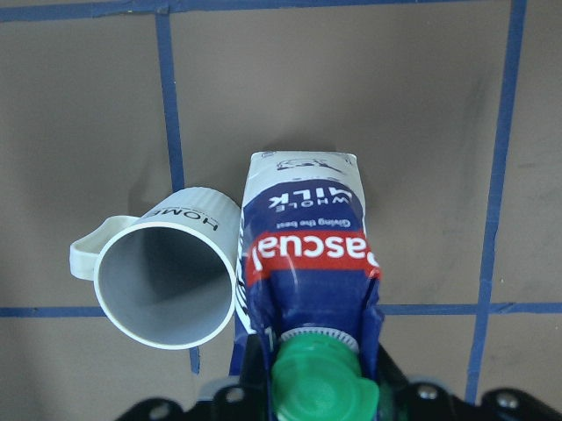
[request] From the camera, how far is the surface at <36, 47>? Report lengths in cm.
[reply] 29.0 cm
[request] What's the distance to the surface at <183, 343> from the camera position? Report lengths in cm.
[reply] 24.7 cm
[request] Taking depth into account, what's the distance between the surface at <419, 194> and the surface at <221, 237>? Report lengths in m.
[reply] 0.157 m
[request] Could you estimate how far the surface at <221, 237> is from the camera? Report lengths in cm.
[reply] 24.5 cm
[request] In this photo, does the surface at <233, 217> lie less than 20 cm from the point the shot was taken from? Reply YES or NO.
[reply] NO
